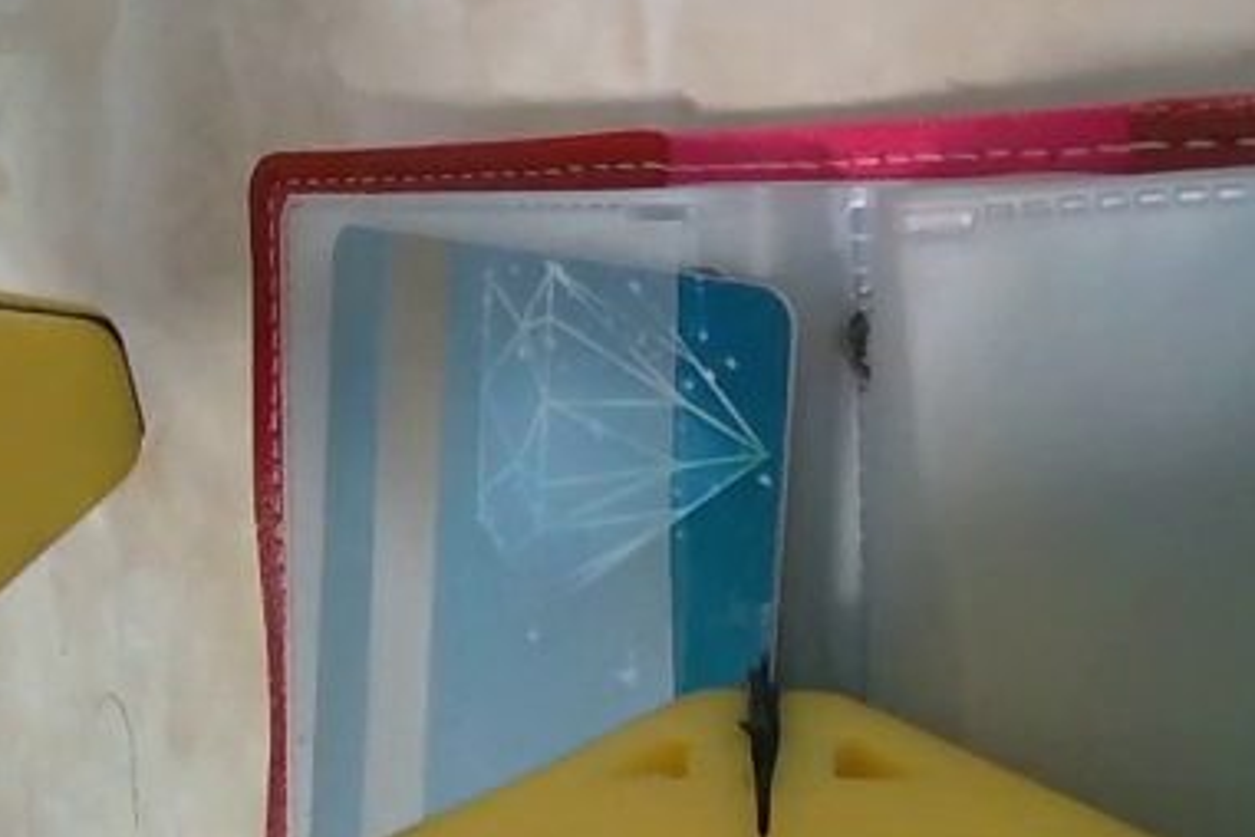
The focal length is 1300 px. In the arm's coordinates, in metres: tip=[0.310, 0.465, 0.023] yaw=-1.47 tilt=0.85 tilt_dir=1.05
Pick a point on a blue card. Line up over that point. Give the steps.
Blue card: at (548, 476)
Where the gripper would land: (851, 730)
Offset right in the picture: about -0.026 m
Offset up in the picture: about 0.018 m
Picture right, in the arm's axes = (cos(yaw), sin(yaw)) = (cos(-1.47), sin(-1.47)) = (0.101, -0.995)
Picture up, in the arm's axes = (-sin(yaw), cos(yaw)) = (0.995, 0.101)
Move = offset right * picture right + offset up * picture up = -0.026 * (0.101, -0.995) + 0.018 * (0.995, 0.101) = (0.015, 0.028) m
Target = tip + move = (0.310, 0.465) + (0.015, 0.028) = (0.325, 0.493) m
Length of the move = sqrt(0.015^2 + 0.028^2) = 0.032 m
Already lined up (within 0.02 m)? 0.032 >= 0.02, so no
